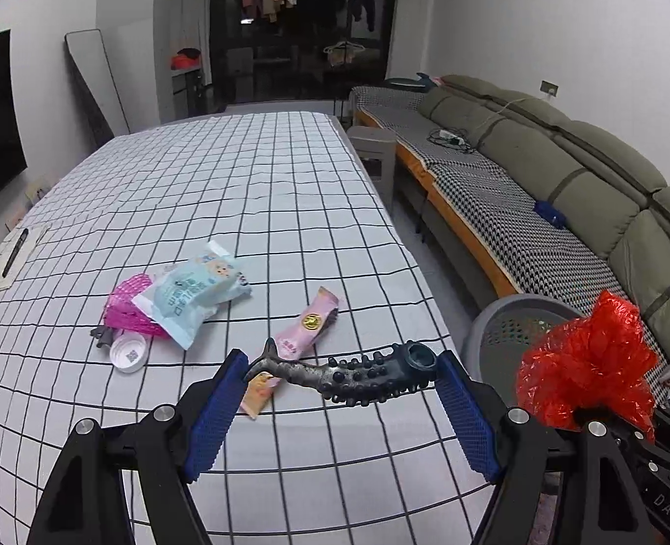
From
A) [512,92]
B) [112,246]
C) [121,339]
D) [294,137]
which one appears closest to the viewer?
[121,339]

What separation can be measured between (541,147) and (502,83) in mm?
1139

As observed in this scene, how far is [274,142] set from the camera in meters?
0.651

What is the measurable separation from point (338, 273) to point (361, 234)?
8.0cm

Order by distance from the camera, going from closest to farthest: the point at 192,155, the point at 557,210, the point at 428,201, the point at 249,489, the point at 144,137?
the point at 249,489, the point at 192,155, the point at 144,137, the point at 557,210, the point at 428,201

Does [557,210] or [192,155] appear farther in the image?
[557,210]

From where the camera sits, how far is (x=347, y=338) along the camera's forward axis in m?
0.262

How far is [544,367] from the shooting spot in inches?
5.88

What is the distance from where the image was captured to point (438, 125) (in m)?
2.179

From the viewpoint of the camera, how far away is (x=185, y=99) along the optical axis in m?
2.428

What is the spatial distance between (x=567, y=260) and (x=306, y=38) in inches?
135.39

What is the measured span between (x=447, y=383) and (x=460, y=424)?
0.058 ft

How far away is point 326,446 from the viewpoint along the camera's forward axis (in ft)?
0.617

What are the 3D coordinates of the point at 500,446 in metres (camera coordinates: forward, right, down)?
(0.061, 0.043, 0.046)

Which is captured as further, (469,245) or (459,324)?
(459,324)

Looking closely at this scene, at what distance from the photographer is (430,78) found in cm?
265.2

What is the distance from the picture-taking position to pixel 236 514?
0.144 metres

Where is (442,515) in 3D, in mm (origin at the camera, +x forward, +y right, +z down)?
(145, 72, 165)

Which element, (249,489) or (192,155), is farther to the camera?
(192,155)

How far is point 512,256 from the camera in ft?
2.859

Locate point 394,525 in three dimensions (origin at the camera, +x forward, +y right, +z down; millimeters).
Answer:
(143, 38, 166)

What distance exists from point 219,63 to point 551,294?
3.851m

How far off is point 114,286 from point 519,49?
2.795m
